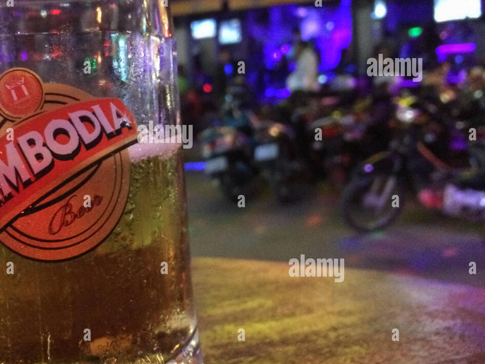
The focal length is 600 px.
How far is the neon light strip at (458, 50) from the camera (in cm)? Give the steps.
Edge pixels: (435, 50), (475, 47)
True span: about 39.8 cm
Apparent span = sqrt((475 - 435)^2 + (50 - 47)^2) = 40 px
Depth = focal length * true span / apparent span = 600 * 39.8 / 40 = 597.0 cm
